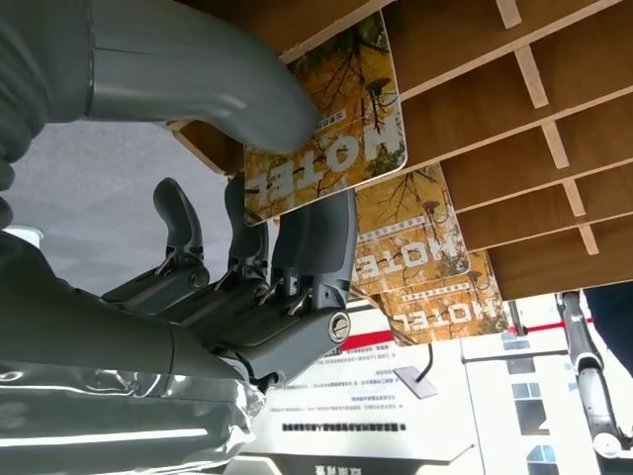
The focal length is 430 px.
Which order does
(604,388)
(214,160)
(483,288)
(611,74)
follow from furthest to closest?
(604,388) > (483,288) > (214,160) > (611,74)

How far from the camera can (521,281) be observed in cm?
16.2

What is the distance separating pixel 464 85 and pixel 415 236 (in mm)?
48

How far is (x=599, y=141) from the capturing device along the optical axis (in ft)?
0.375

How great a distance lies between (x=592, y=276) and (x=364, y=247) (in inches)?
3.19

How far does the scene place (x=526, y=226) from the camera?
0.141 metres

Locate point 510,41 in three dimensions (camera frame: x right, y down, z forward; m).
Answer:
(0.041, -0.042, 0.091)

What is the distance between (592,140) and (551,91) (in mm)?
23

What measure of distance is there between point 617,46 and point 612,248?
7.7cm

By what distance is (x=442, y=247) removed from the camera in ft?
0.448

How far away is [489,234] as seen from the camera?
0.147 meters

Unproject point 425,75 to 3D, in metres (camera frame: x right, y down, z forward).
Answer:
(0.026, -0.038, 0.101)

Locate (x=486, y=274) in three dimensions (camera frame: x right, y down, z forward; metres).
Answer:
(0.065, 0.014, 0.164)

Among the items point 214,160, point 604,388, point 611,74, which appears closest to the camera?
point 611,74

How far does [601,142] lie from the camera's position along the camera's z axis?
0.114 metres

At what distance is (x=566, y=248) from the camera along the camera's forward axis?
0.155m

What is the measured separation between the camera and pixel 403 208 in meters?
0.142

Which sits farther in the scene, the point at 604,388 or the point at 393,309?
the point at 604,388

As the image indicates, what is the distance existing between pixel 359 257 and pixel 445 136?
5.3 cm

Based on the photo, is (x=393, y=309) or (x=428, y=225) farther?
(x=393, y=309)

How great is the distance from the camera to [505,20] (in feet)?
0.298

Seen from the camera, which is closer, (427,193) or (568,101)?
(568,101)
